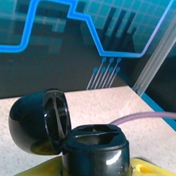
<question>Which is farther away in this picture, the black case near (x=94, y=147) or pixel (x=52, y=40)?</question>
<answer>Pixel (x=52, y=40).</answer>
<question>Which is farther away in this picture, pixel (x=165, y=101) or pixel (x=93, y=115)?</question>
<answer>Pixel (x=165, y=101).</answer>
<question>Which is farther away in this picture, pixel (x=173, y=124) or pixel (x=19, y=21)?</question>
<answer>Pixel (x=173, y=124).</answer>
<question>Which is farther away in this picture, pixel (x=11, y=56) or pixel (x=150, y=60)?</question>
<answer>Pixel (x=150, y=60).</answer>
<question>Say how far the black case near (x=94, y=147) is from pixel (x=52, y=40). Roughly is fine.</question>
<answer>Roughly 54 cm.</answer>
